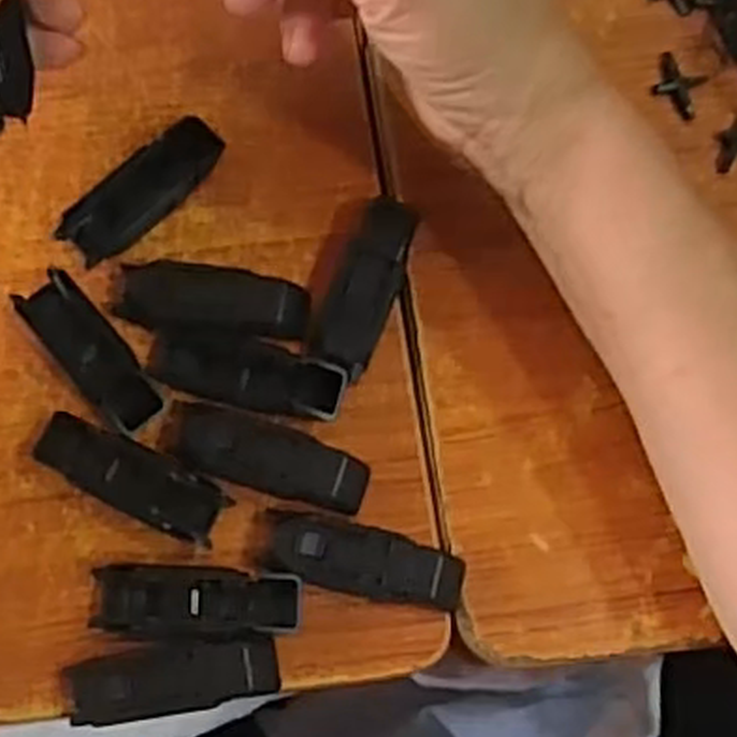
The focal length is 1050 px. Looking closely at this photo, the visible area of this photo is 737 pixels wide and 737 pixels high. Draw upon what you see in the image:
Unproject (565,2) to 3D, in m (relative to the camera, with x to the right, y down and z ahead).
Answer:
(0.076, -0.142, 0.433)

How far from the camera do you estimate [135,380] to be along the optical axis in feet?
1.160

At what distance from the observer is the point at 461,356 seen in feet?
1.235

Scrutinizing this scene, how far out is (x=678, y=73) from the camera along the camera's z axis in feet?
1.388

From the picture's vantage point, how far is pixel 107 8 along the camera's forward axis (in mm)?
413

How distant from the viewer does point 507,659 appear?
0.344 metres

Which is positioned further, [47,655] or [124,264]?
[124,264]

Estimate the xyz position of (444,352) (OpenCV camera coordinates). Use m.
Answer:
(0.026, -0.005, 0.376)

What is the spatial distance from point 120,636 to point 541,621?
5.47 inches

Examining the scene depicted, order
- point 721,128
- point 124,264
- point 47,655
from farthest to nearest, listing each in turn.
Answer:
1. point 721,128
2. point 124,264
3. point 47,655

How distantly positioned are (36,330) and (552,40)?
0.627 feet

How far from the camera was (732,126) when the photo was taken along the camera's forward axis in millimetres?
419

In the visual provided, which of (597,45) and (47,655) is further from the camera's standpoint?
(597,45)

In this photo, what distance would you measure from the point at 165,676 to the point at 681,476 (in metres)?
0.173

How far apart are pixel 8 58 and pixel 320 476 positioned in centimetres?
17.0

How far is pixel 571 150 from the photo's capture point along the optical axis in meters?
0.328

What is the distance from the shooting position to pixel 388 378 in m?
0.372

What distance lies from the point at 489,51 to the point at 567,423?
0.131 metres

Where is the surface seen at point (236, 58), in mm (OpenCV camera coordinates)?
(-51, -119, 412)

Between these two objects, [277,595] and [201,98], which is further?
[201,98]

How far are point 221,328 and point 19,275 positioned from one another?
0.080 m

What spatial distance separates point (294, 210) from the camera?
0.393 metres

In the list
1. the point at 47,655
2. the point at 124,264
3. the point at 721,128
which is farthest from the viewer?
the point at 721,128
